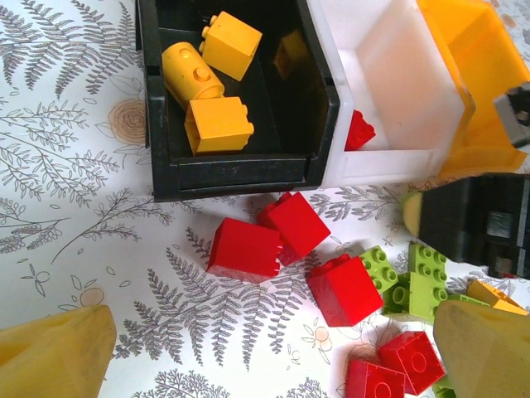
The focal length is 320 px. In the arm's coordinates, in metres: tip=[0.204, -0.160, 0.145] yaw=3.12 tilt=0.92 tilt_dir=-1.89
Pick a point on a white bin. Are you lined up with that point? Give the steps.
White bin: pixel (387, 66)
Where the gripper would land, going straight down: (199, 331)
Error right in the picture ≈ 0.157 m
Error up in the picture ≈ 0.239 m
Picture right, in the arm's axes = (cos(yaw), sin(yaw)) = (cos(3.12), sin(3.12)) = (-1.000, 0.022)
Picture up, in the arm's axes = (-sin(yaw), cos(yaw)) = (-0.022, -1.000)
Move = error right · picture right + error up · picture up = 0.157 · (-1.000, 0.022) + 0.239 · (-0.022, -1.000) = (-0.162, -0.236) m
Goal = tip + move = (0.204, -0.160) + (-0.162, -0.236) = (0.042, -0.396) m
Length of the move = √((-0.162)² + (-0.236)²) = 0.286 m
Lined up (within 0.02 m)? 0.286 ≥ 0.02, so no
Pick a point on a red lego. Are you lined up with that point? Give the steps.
Red lego: pixel (291, 215)
Where the gripper would land, going straight down: (199, 331)
Error right in the picture ≈ 0.052 m
Error up in the picture ≈ 0.074 m
Picture right, in the arm's axes = (cos(yaw), sin(yaw)) = (cos(3.12), sin(3.12)) = (-1.000, 0.022)
Picture up, in the arm's axes = (-sin(yaw), cos(yaw)) = (-0.022, -1.000)
Move = error right · picture right + error up · picture up = 0.052 · (-1.000, 0.022) + 0.074 · (-0.022, -1.000) = (-0.054, -0.073) m
Goal = tip + move = (0.204, -0.160) + (-0.054, -0.073) = (0.150, -0.233) m
Length of the move = √((-0.054)² + (-0.073)²) = 0.091 m
Lined up (within 0.02 m)? 0.091 ≥ 0.02, so no
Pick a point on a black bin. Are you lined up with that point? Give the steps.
Black bin: pixel (290, 95)
Where the gripper would land, going straight down: (199, 331)
Error right in the picture ≈ 0.049 m
Error up in the picture ≈ 0.170 m
Picture right, in the arm's axes = (cos(yaw), sin(yaw)) = (cos(3.12), sin(3.12)) = (-1.000, 0.022)
Picture up, in the arm's axes = (-sin(yaw), cos(yaw)) = (-0.022, -1.000)
Move = error right · picture right + error up · picture up = 0.049 · (-1.000, 0.022) + 0.170 · (-0.022, -1.000) = (-0.053, -0.169) m
Goal = tip + move = (0.204, -0.160) + (-0.053, -0.169) = (0.151, -0.329) m
Length of the move = √((-0.053)² + (-0.169)²) = 0.177 m
Lined up (within 0.02 m)? 0.177 ≥ 0.02, so no
